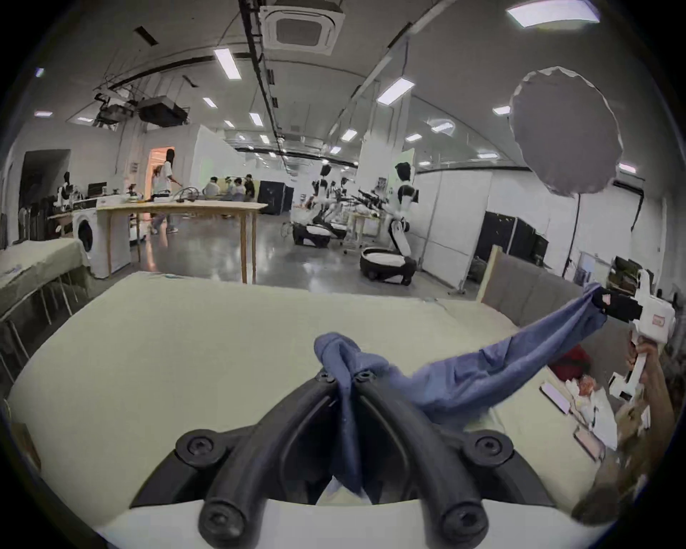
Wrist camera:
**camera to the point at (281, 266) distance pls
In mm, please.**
Roughly 2553 millimeters.

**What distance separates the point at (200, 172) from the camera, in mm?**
4987 millimeters, roughly.

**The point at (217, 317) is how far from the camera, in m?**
It's about 0.561 meters away.

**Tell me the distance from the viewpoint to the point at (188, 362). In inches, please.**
14.4 inches, roughly.

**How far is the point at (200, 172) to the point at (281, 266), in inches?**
The distance is about 219.1 inches.

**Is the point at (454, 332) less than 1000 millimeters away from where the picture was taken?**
Yep

